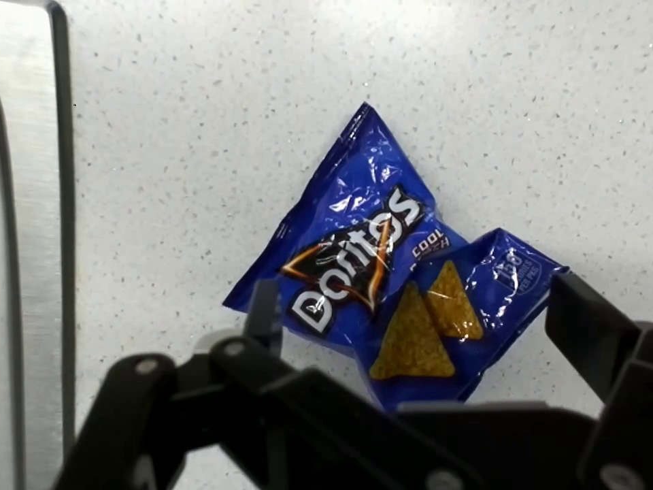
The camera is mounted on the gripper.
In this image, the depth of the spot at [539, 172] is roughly 0.286m.
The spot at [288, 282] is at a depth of 0.255m.
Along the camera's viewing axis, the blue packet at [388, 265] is 0.238m out.
